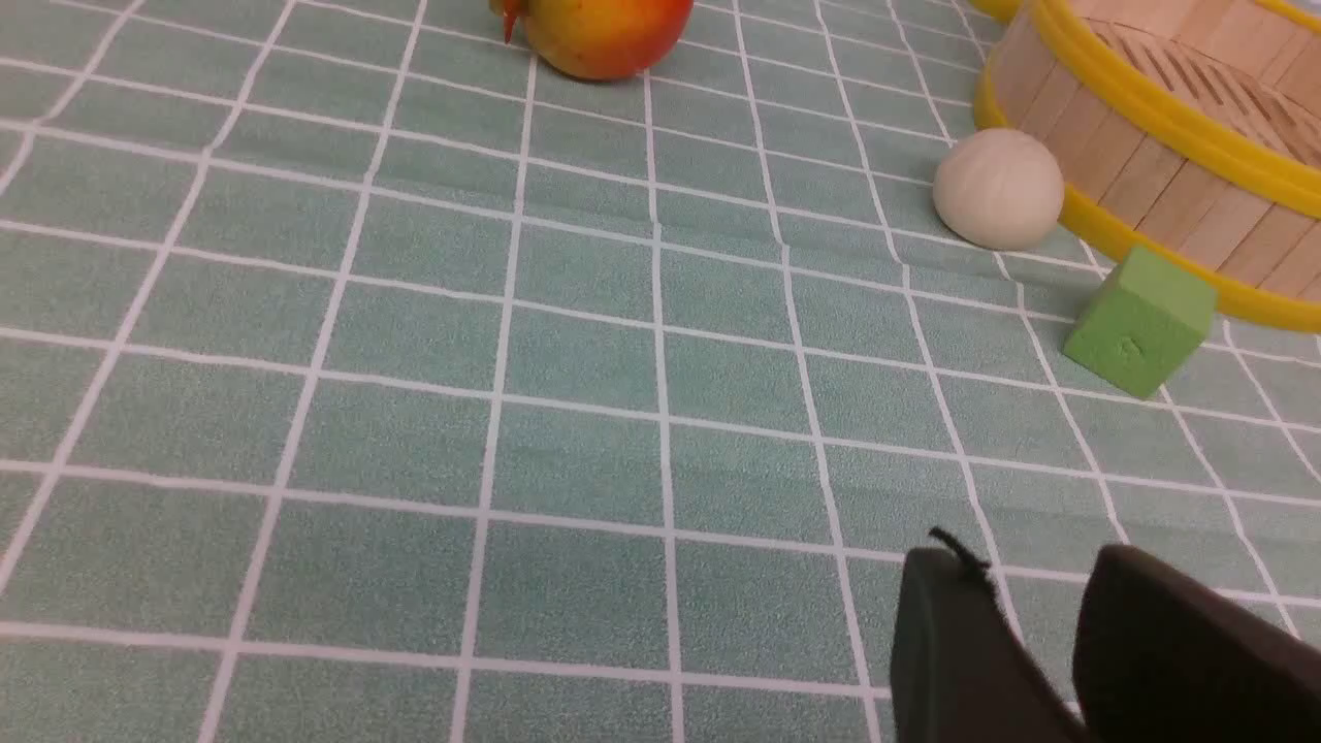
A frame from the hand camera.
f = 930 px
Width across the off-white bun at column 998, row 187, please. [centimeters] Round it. 5cm
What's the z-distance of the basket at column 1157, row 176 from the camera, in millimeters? 373mm
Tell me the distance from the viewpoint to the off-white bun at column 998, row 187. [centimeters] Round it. 36cm
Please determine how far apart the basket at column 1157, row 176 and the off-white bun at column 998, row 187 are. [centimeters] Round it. 7cm
